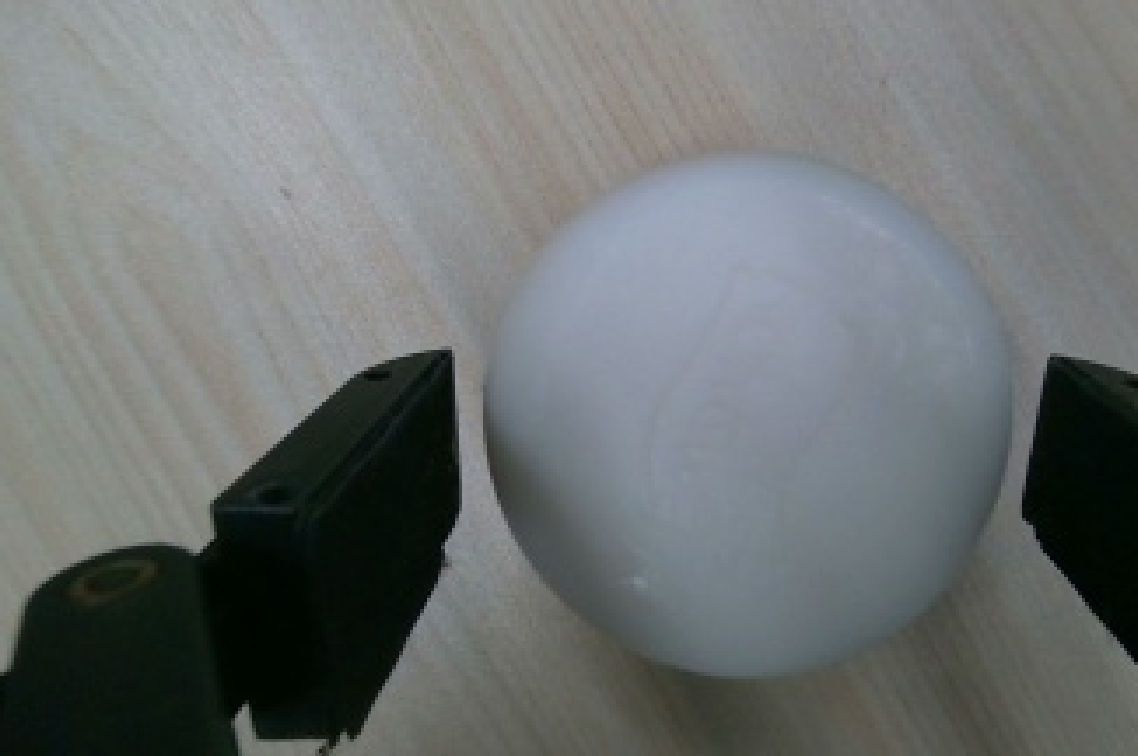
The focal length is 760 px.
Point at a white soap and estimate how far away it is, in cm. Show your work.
Location: (747, 393)
Endpoints: (488, 414), (1010, 414)
Size in pixels = 1010 - 488 = 522 px
Real size ≈ 6.3 cm
Depth = focal length × real size / size in pixels = 760 × 6.3 / 522 = 9.2 cm
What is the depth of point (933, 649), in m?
0.129
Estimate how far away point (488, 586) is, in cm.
12.7
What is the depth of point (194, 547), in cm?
12.6
